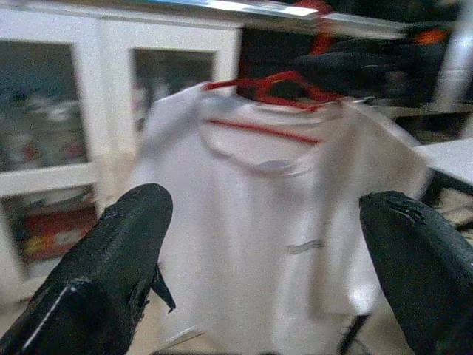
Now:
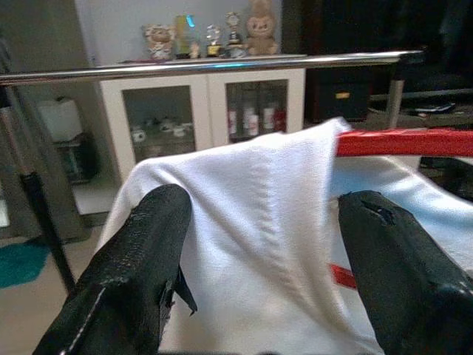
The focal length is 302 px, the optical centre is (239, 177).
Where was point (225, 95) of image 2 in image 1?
[128, 62]
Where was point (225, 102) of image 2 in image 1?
[128, 72]
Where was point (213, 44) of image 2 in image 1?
out of view
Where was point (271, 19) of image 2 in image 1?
out of view
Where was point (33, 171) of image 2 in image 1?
out of view
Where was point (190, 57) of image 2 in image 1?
out of view
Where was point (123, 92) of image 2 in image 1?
out of view
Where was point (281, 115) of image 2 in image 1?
hidden
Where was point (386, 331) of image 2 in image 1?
on the gripper
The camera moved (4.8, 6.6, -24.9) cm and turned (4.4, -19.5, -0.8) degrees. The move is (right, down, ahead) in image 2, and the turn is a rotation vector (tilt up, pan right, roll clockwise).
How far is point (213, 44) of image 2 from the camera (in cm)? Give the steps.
Match in image 1: out of view, so can't triangulate
Depth ≈ 118.6 cm
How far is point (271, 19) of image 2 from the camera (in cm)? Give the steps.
Match in image 1: out of view, so can't triangulate
Depth ≈ 119.5 cm
